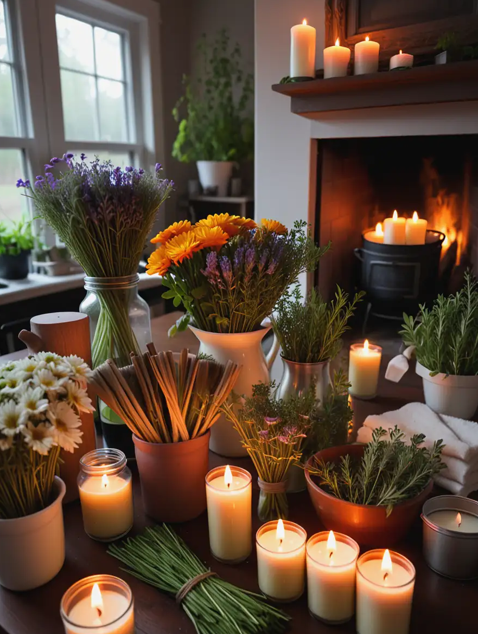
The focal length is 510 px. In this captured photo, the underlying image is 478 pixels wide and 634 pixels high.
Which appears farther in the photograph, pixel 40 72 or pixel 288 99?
pixel 40 72

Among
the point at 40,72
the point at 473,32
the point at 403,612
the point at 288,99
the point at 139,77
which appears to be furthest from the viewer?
the point at 139,77

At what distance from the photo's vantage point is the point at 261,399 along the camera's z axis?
0.69 m

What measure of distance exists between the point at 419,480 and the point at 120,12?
3.13 m

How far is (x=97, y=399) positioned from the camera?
98 cm

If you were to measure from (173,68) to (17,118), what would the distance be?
118 centimetres

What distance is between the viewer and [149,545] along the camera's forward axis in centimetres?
68

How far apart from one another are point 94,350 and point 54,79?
88.3 inches

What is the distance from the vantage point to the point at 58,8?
2648 millimetres

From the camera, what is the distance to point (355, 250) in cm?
232

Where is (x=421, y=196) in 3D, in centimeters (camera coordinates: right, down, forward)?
(88, -58, 248)

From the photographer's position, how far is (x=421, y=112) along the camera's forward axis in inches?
74.6

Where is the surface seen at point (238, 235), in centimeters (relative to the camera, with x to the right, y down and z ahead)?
(0, -13, 84)

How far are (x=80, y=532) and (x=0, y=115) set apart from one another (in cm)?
241

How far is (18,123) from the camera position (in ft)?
8.52

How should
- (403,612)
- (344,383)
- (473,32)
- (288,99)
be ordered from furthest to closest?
(288,99) → (473,32) → (344,383) → (403,612)

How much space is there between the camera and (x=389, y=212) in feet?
8.56

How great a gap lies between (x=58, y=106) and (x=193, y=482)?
8.32 ft

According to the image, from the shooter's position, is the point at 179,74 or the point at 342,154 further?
the point at 179,74

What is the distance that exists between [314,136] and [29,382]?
1.85m

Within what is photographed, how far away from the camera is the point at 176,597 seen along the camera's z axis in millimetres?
599

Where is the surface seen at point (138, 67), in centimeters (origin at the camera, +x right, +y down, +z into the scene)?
(-62, -154, 314)
